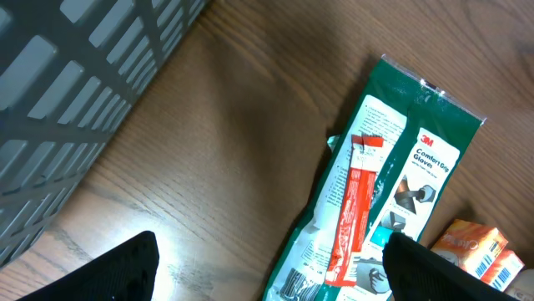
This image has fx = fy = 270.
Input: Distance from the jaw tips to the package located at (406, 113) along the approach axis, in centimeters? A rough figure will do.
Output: The approach-axis offset between the TCP and the package located at (406, 113) is 19 centimeters.
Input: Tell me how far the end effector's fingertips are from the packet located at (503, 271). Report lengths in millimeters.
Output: The Euclidean distance from the gripper fingertips to the packet located at (503, 271) is 327 millimeters.
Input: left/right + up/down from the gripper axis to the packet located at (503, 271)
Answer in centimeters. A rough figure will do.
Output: The in-plane displacement from the gripper axis to the packet located at (503, 271) amounts to 25 centimeters to the right and 17 centimeters down.
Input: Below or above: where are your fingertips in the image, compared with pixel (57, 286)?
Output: In the image, the fingertips are above pixel (57, 286).
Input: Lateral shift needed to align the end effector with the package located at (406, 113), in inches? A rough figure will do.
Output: The side offset from the fingertips to the package located at (406, 113) works out to 6 inches to the right.
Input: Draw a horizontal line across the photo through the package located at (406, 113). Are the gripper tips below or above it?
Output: In the photo, the gripper tips are below the package located at (406, 113).
